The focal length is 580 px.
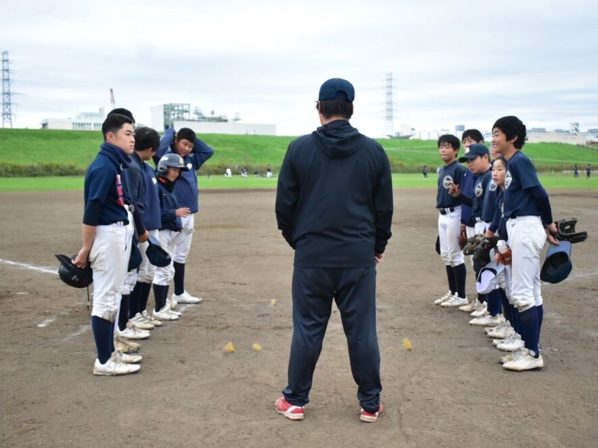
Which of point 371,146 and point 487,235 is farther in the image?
point 487,235

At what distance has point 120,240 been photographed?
5.26 meters

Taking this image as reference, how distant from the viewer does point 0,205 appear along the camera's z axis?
78.6 feet

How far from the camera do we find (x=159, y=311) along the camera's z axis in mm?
7532

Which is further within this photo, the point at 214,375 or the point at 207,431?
the point at 214,375

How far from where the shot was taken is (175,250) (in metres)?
8.25

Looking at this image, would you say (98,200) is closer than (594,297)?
Yes

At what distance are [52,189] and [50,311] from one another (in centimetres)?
3074

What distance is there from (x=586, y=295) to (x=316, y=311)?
5.82 metres

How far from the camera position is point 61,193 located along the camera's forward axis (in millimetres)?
32145

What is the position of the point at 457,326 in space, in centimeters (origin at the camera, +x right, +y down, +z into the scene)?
(193, 125, 708)

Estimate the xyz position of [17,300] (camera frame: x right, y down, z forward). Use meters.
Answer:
(-4.00, 1.09, 8.33)

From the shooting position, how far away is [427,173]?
71.2 meters

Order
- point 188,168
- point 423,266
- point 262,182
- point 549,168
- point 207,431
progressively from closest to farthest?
point 207,431, point 188,168, point 423,266, point 262,182, point 549,168

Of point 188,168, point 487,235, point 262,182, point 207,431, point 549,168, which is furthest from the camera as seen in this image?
point 549,168

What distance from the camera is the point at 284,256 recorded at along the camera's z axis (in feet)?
40.6

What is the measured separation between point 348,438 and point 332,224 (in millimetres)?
1493

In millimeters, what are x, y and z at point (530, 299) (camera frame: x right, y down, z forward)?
(2201, 723, 5523)

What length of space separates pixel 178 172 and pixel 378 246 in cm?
397

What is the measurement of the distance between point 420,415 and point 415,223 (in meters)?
14.3

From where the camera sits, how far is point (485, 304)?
7.66 meters

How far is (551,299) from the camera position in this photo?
827 centimetres

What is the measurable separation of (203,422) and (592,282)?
24.5ft
